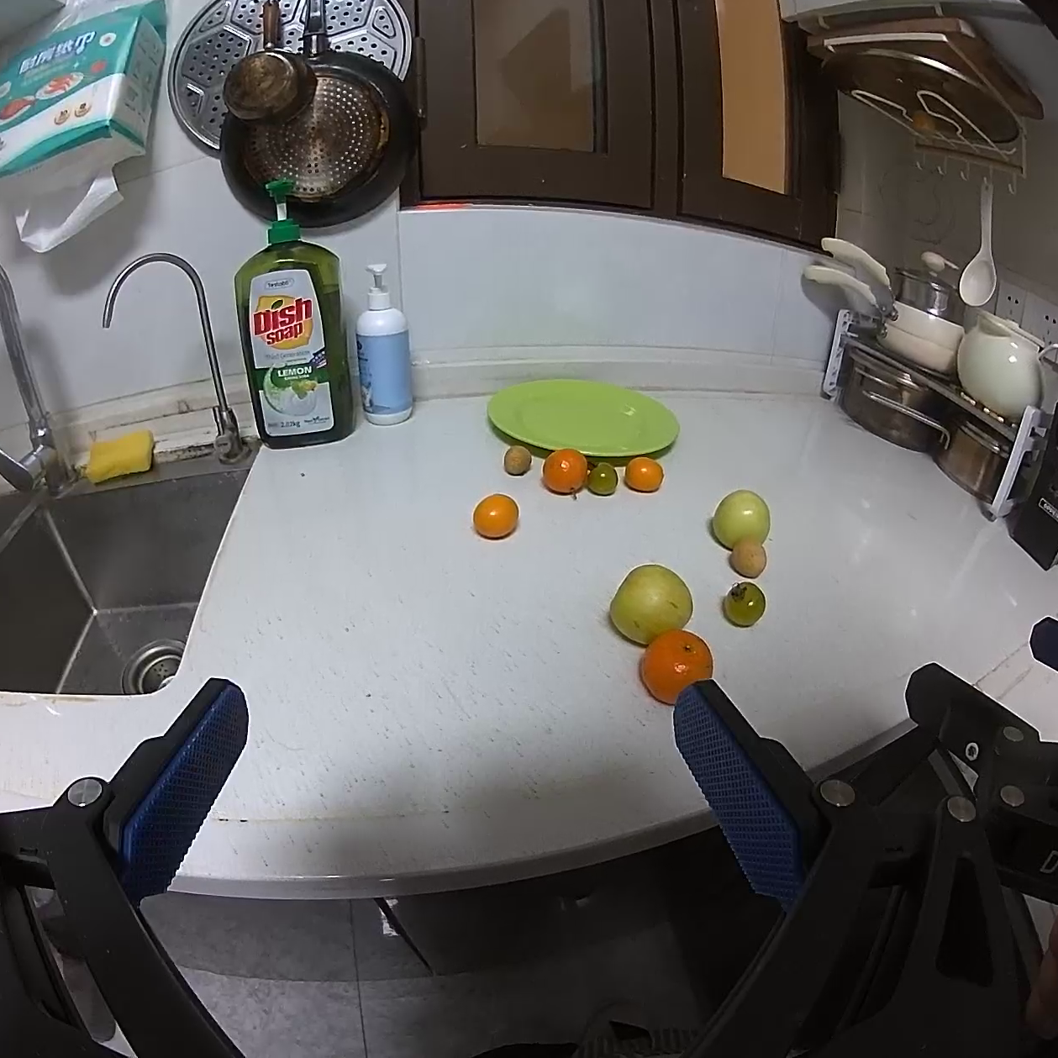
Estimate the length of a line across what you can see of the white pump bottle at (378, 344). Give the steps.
Real size ~ 6.1 cm
Edges: (355, 347), (409, 342)
Apparent size = sqrt((409 - 355)**2 + (347 - 342)**2) = 54 px
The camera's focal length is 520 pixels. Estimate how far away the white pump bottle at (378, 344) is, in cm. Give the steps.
Depth = focal length * real size / apparent size = 520 * 6.1 / 54 = 58.7 cm
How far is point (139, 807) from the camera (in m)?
0.062
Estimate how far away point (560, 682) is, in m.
0.293
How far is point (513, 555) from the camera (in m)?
0.395
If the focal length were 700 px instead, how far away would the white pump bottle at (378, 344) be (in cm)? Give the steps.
Depth = focal length * real size / apparent size = 700 * 6.1 / 54 = 79.1 cm
